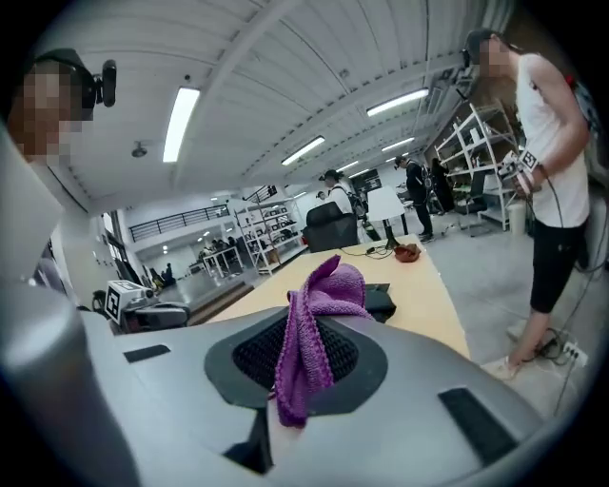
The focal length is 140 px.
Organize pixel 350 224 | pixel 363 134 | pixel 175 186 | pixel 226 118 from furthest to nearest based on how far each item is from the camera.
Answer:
pixel 363 134 → pixel 175 186 → pixel 226 118 → pixel 350 224

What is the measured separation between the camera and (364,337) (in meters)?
0.06

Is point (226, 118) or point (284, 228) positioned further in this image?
point (284, 228)

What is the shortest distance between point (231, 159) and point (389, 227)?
3.25m

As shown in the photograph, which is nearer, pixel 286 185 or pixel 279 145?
pixel 279 145

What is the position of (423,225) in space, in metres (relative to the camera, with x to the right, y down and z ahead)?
(2.241, -0.238, 2.149)

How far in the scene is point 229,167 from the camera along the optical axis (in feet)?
9.82

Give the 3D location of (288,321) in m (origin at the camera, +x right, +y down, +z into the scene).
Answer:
(-0.008, 0.056, 0.089)

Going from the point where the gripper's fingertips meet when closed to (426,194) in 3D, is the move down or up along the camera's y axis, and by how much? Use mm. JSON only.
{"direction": "up", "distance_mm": 821}

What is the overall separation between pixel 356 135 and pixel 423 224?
312.4cm

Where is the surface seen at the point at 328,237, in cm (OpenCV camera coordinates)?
(25.2, -1.5, 129.5)

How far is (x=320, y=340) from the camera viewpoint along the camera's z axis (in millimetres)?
80

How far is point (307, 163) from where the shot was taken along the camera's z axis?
4.56 metres

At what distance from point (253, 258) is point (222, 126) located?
307.5 cm

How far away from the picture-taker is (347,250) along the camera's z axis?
3.500 ft

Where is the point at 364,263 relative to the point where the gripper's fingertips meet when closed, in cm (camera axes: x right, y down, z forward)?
(35.6, 8.4, 63.5)

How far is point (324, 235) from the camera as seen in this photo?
131.1cm

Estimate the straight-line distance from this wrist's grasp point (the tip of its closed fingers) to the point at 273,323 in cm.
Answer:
2.8

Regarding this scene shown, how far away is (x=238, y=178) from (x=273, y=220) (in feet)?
5.18

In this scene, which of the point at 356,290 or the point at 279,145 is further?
the point at 279,145

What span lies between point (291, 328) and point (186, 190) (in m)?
3.99

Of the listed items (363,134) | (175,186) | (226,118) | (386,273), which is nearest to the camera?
(386,273)

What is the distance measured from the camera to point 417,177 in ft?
6.39

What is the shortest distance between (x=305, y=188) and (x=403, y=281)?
4993 mm

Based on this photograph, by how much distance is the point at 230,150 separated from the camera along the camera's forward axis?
2406 millimetres

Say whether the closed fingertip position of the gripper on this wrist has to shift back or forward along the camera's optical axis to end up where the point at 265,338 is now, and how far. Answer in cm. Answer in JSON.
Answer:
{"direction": "back", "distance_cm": 3.4}

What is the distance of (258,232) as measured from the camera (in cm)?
375.5
